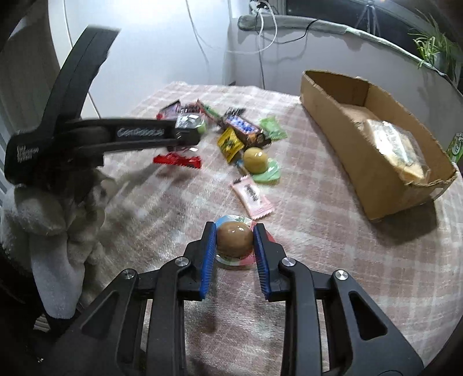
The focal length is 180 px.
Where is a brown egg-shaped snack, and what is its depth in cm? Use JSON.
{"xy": [233, 235], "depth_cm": 11.2}
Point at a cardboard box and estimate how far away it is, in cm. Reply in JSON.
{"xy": [354, 101], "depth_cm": 27.1}
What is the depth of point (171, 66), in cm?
41.0
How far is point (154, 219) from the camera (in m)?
0.157
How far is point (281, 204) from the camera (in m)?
0.158
